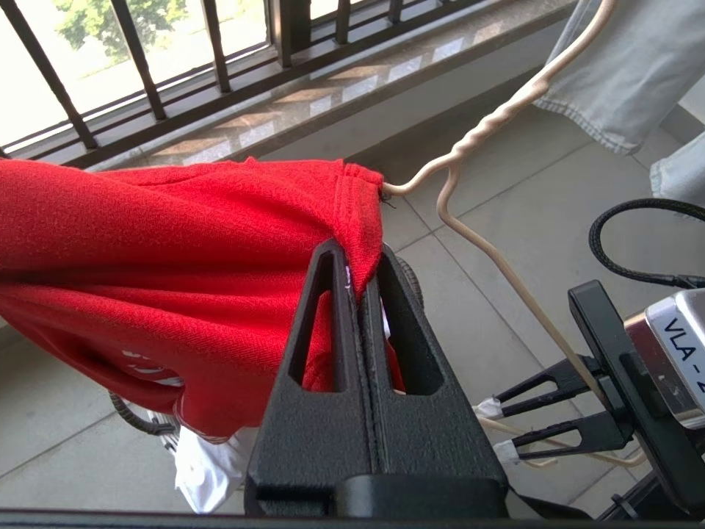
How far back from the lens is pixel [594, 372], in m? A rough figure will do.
0.30 m

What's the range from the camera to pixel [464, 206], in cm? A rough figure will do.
125 cm

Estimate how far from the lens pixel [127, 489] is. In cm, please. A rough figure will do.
87 cm

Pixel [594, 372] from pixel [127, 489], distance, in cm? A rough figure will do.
89 cm

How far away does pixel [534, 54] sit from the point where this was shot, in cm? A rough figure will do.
133 cm

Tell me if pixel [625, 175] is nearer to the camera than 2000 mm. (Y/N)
Y

